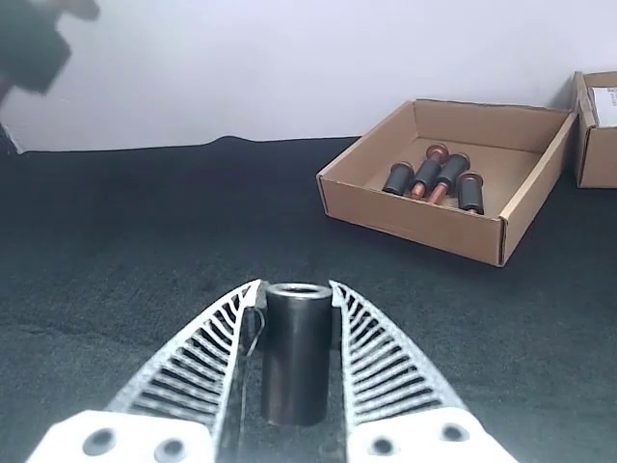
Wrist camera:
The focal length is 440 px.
Q1. What's the depth of the spot at (x=595, y=197) in this frame (metres)? Number only.
A1. 0.329

Q2. What's the depth of the sleeve located at (x=296, y=351) in this frame (metres)? Number only.
A2. 0.121

Q3. What's the depth of the spot at (x=357, y=87) in this frame (metres)? Number only.
A3. 0.465

Q4. What's the depth of the spot at (x=278, y=334) in this frame (metres)? Number only.
A4. 0.123

Q5. What's the depth of the spot at (x=324, y=31) in this frame (metres)? Number only.
A5. 0.441

Q6. What's the depth of the spot at (x=598, y=353) in this frame (metres)? Number only.
A6. 0.230

Q7. Does the camera see the spot at (x=515, y=384) from a shorter distance than the spot at (x=354, y=370)?
A7. no

